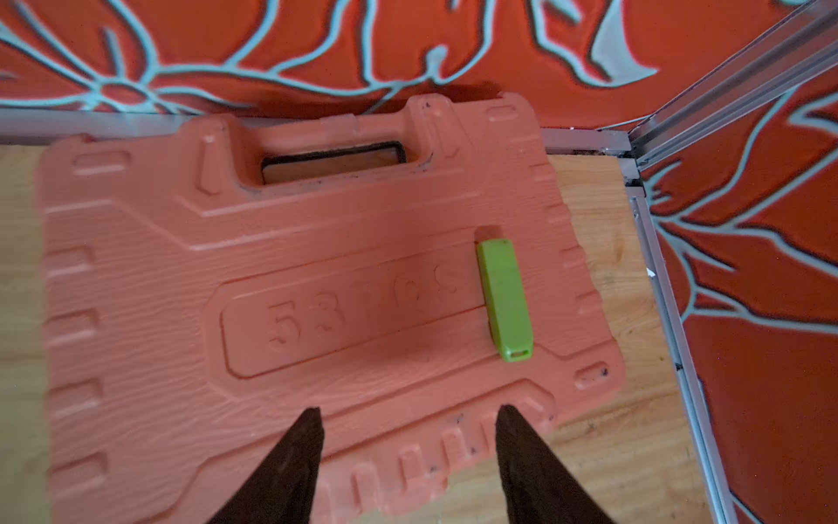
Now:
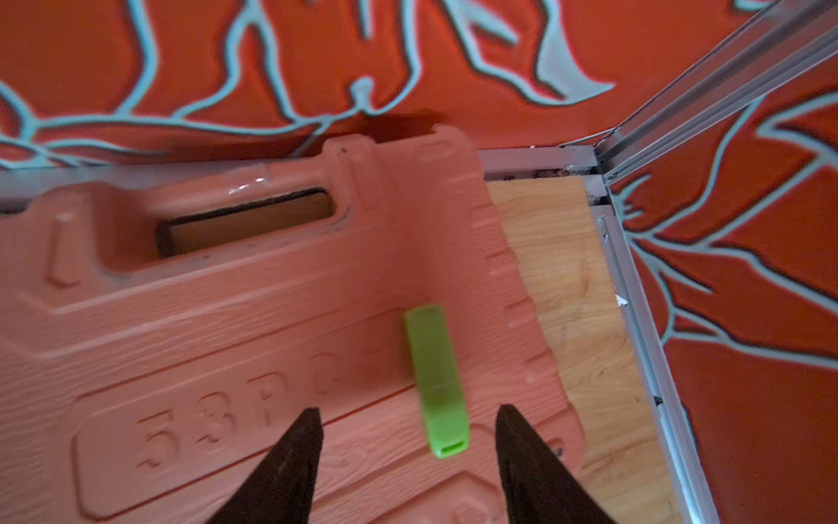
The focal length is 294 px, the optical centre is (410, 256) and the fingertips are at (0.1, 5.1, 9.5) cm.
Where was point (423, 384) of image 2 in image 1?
[497, 300]
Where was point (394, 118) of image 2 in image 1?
[457, 87]
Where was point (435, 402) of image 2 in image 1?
[507, 315]
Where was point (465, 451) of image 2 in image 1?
[528, 360]
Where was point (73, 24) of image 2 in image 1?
out of view
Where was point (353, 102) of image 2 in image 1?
[425, 70]
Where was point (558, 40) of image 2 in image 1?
[616, 21]
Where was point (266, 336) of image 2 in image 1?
[367, 251]
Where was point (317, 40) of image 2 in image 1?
[410, 7]
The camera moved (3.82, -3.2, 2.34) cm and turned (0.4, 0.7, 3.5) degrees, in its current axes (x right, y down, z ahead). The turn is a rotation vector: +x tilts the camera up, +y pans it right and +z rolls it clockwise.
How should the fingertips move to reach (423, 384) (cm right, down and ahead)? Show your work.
Same point in image 1: (497, 300)
Lens distortion: small
Without the rotation = (497, 300) rotated by (-0.4, -0.7, -3.5) degrees = (496, 297)
Shift in y = 297 - 384 = -87 px
Pixels from centre = 297 - 256 = 41 px
Depth = (focal length × move down - pixels from centre × move ahead) / shift = (294 × (-3.2) - 41 × 2.34) / (-87) = (-940.8 - 95.94) / (-87) = -1036.74 / (-87) = 11.9 cm
Right of the camera ≈ 0.5 cm
Down from the camera ≈ 4.9 cm
From the fingertips = (right, down, depth) - fingertips = (0.5, 4.9, 11.9) - (0.1, 5.1, 9.5) = (0.4, -0.2, 2.4) cm
Would closing now pinch that exact spot? no
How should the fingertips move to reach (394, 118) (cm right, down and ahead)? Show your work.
Same point in image 1: (457, 87)
Lens distortion: small
Without the rotation = (457, 87) rotated by (-0.4, -0.7, -3.5) degrees = (443, 88)
Shift in x = 443 - 394 = 49 px
Pixels from centre = 443 - 410 = 33 px
Depth = (focal length × move right - pixels from centre × move ahead) / shift = (294 × 3.82 - 33 × 2.34) / 49 = (1123.08 - 77.22) / 49 = 1045.86 / 49 = 21.3 cm
Right of the camera ≈ -1.1 cm
Down from the camera ≈ -9.3 cm
From the fingertips = (right, down, depth) - fingertips = (-1.1, -9.3, 21.3) - (0.1, 5.1, 9.5) = (-1.2, -14.4, 11.8) cm
Would closing now pinch that exact spot? no
